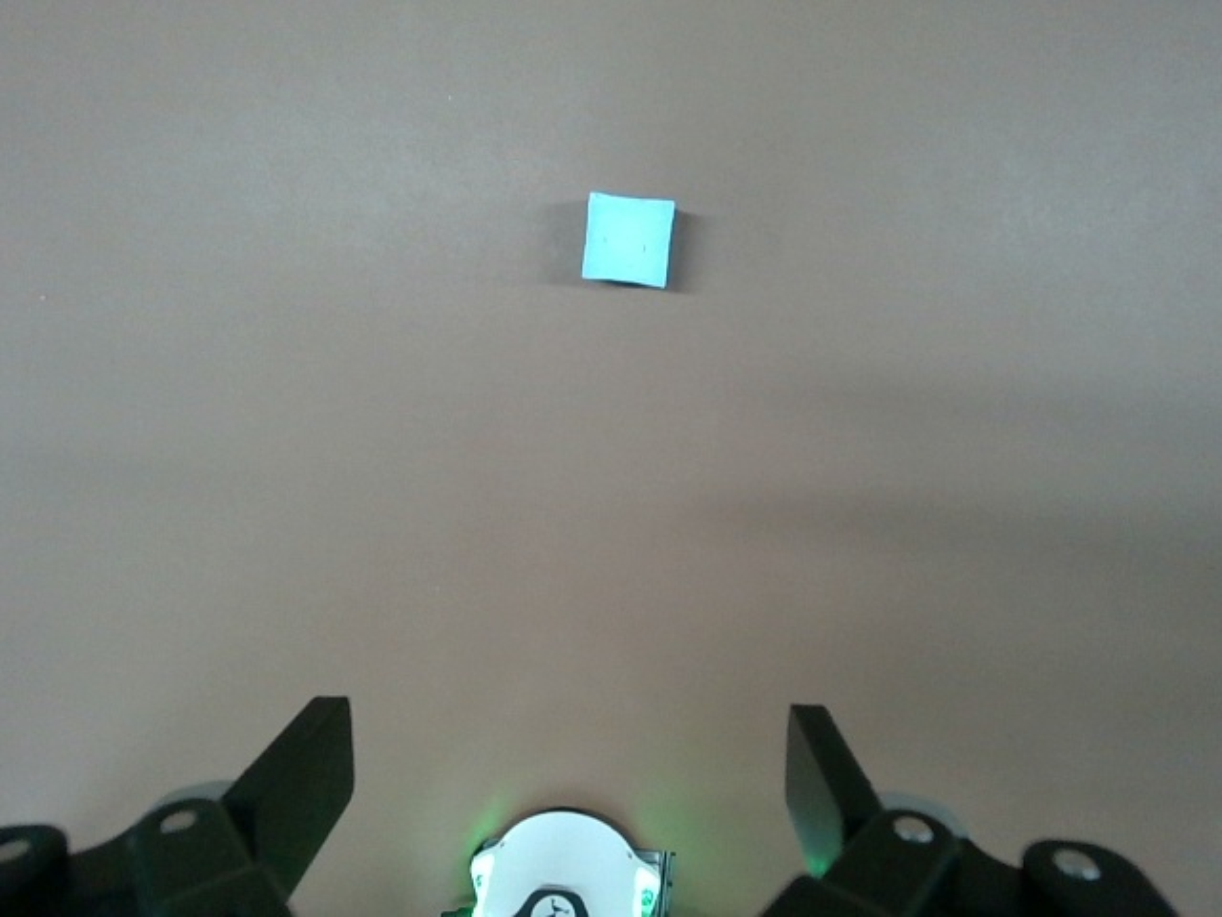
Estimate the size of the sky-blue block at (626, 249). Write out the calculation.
Physical span ≈ 5.9 cm
Edges: (622, 282), (633, 197)
Apparent span = sqrt((633 - 622)^2 + (282 - 197)^2) = 86 px
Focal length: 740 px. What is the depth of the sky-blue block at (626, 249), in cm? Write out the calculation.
Depth = focal length * physical span / apparent span = 740 * 5.9 / 86 = 50.8 cm
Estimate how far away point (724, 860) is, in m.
0.72
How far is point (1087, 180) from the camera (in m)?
0.55
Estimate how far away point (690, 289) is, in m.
0.59
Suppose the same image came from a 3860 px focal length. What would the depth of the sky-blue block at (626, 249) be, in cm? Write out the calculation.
Depth = focal length * physical span / apparent span = 3860 * 5.9 / 86 = 264.8 cm
